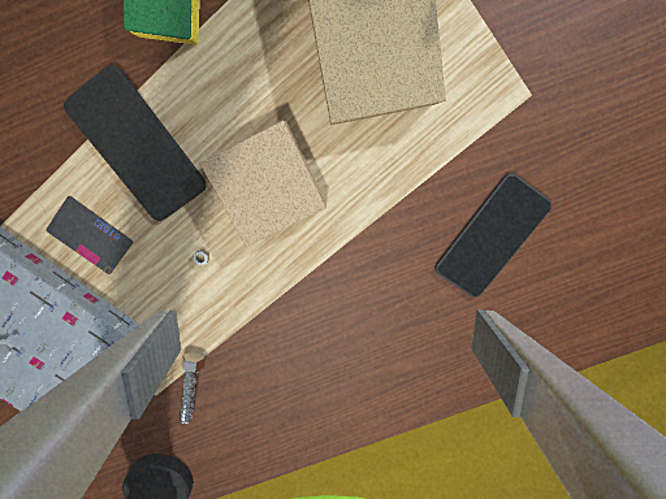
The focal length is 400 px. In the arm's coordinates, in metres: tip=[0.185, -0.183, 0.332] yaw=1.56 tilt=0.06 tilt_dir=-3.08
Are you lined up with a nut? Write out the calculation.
Nut: at (206, 256)
Where the gripper would land: (328, 199)
Offset right in the image: about -0.142 m
Offset up in the image: about -0.067 m
Image right, in the arm's axes = (cos(yaw), sin(yaw)) = (cos(1.56), sin(1.56)) = (0.011, 1.000)
Image up, in the arm's axes = (-sin(yaw), cos(yaw)) = (-1.000, 0.011)
Move = offset right * image right + offset up * image up = -0.142 * (0.011, 1.000) + (-0.067) * (-1.000, 0.011) = (0.065, -0.143) m
Target = tip + move = (0.185, -0.183) + (0.065, -0.143) = (0.250, -0.326) m
Distance to move = sqrt(0.065^2 + (-0.143)^2) = 0.157 m
Lined up (within 0.02 m)? 0.157 >= 0.02, so no
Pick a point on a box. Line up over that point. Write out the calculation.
Box: at (264, 183)
Where the gripper would land: (328, 199)
Offset right in the image: about -0.066 m
Offset up in the image: about 0.021 m
Image right, in the arm's axes = (cos(yaw), sin(yaw)) = (cos(1.56), sin(1.56)) = (0.011, 1.000)
Image up, in the arm's axes = (-sin(yaw), cos(yaw)) = (-1.000, 0.011)
Move = offset right * image right + offset up * image up = -0.066 * (0.011, 1.000) + 0.021 * (-1.000, 0.011) = (-0.022, -0.066) m
Target = tip + move = (0.185, -0.183) + (-0.022, -0.066) = (0.163, -0.249) m
Distance to move = sqrt((-0.022)^2 + (-0.066)^2) = 0.070 m
Lined up to begin with (within 0.02 m)? 0.070 >= 0.02, so no
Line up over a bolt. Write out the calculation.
Bolt: at (190, 385)
Where the gripper would land: (328, 199)
Offset right in the image: about -0.172 m
Offset up in the image: about -0.231 m
Image right, in the arm's axes = (cos(yaw), sin(yaw)) = (cos(1.56), sin(1.56)) = (0.011, 1.000)
Image up, in the arm's axes = (-sin(yaw), cos(yaw)) = (-1.000, 0.011)
Move = offset right * image right + offset up * image up = -0.172 * (0.011, 1.000) + (-0.231) * (-1.000, 0.011) = (0.229, -0.175) m
Target = tip + move = (0.185, -0.183) + (0.229, -0.175) = (0.414, -0.358) m
Distance to move = sqrt(0.229^2 + (-0.175)^2) = 0.288 m
Lined up to begin with (within 0.02 m)? 0.288 >= 0.02, so no
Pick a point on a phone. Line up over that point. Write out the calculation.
Phone: at (493, 235)
Where the gripper would land: (328, 199)
Offset right in the image: about 0.191 m
Offset up in the image: about -0.041 m
Image right, in the arm's axes = (cos(yaw), sin(yaw)) = (cos(1.56), sin(1.56)) = (0.011, 1.000)
Image up, in the arm's axes = (-sin(yaw), cos(yaw)) = (-1.000, 0.011)
Move = offset right * image right + offset up * image up = 0.191 * (0.011, 1.000) + (-0.041) * (-1.000, 0.011) = (0.043, 0.191) m
Target = tip + move = (0.185, -0.183) + (0.043, 0.191) = (0.228, 0.008) m
Distance to move = sqrt(0.043^2 + 0.191^2) = 0.196 m
Lined up to begin with (within 0.02 m)? 0.196 >= 0.02, so no
